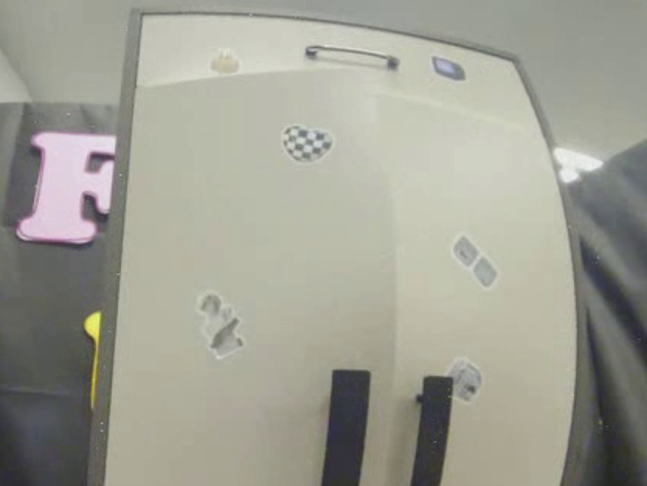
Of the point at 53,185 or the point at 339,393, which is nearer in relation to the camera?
the point at 339,393

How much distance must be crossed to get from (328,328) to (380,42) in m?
0.44

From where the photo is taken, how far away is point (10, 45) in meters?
2.36

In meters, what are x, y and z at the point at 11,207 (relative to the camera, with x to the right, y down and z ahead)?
(-0.726, -0.126, 1.017)

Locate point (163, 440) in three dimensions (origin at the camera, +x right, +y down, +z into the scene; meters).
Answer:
(-0.138, 0.205, 0.402)

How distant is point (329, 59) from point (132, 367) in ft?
1.56

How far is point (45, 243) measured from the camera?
101.4cm

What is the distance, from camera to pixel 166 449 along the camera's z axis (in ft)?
1.31

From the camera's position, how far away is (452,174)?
22.17 inches

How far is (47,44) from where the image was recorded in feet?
8.02

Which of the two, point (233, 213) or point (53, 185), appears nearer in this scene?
point (233, 213)

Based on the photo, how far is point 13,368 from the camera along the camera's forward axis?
2.812ft

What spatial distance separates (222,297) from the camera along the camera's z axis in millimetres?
448

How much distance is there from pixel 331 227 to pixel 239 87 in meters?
0.21

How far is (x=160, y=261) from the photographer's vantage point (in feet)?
1.51

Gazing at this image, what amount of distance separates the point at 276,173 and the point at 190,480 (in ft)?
1.12

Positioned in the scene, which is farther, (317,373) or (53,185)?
(53,185)

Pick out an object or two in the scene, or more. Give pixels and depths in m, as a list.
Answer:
- grey cabinet [325, 396]: 0.420 m
